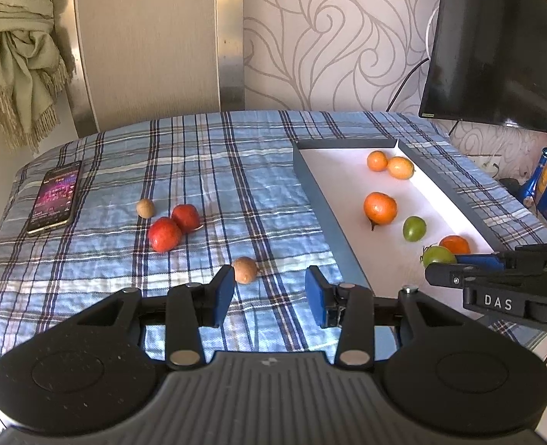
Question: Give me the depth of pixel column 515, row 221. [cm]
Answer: ~32.2 cm

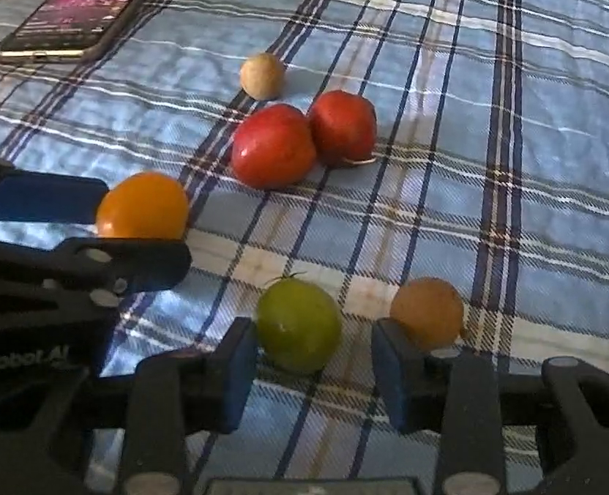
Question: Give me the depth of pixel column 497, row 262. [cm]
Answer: ~19.6 cm

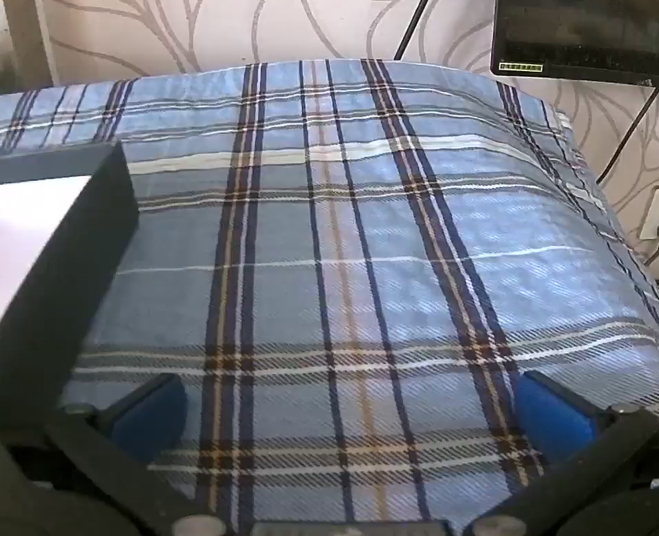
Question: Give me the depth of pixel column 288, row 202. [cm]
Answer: ~23.5 cm

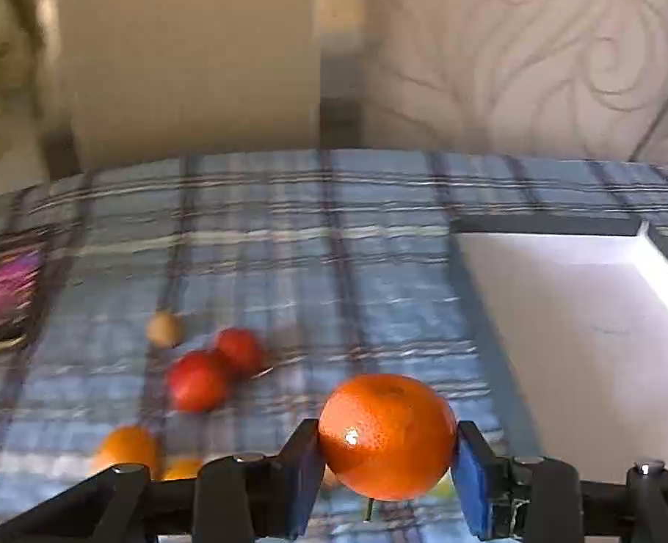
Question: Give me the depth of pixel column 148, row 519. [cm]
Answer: ~8.4 cm

